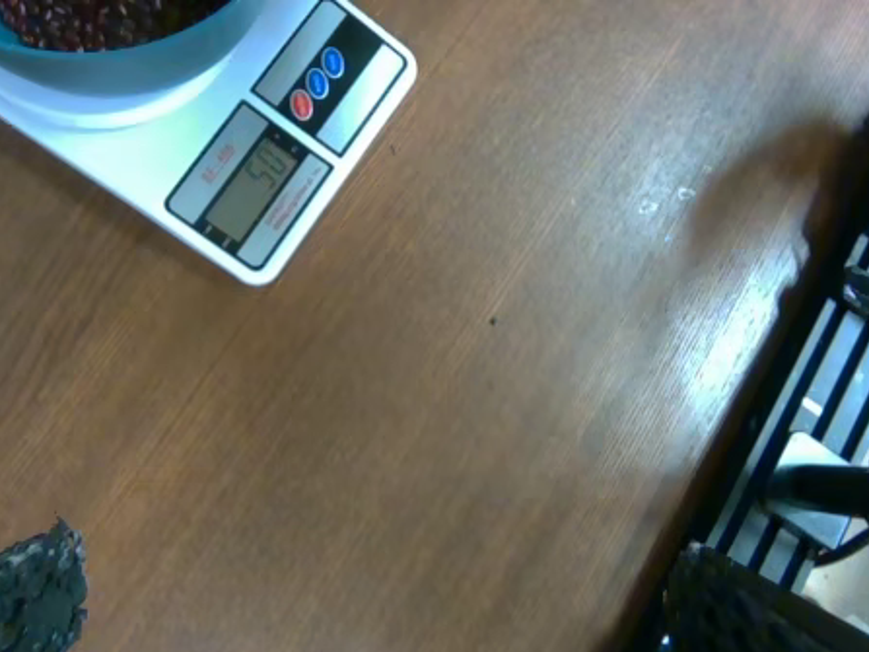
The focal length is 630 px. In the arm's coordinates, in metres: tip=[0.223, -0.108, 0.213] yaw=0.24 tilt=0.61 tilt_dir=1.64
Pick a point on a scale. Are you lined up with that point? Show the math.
Scale: at (226, 152)
Spot straight below the gripper: (331, 481)
Gap right in the image ≈ -0.057 m
Gap up in the image ≈ 0.160 m
Image right, in the arm's axes = (cos(yaw), sin(yaw)) = (cos(0.24), sin(0.24)) = (0.971, 0.238)
Image up, in the arm's axes = (-sin(yaw), cos(yaw)) = (-0.238, 0.971)
Move = gap right * image right + gap up * image up = -0.057 * (0.971, 0.238) + 0.160 * (-0.238, 0.971) = (-0.093, 0.142) m
New position = tip + move = (0.223, -0.108) + (-0.093, 0.142) = (0.130, 0.034) m
Length of the move = sqrt((-0.093)^2 + 0.142^2) = 0.170 m
Lined up (within 0.02 m)? 0.170 >= 0.02, so no
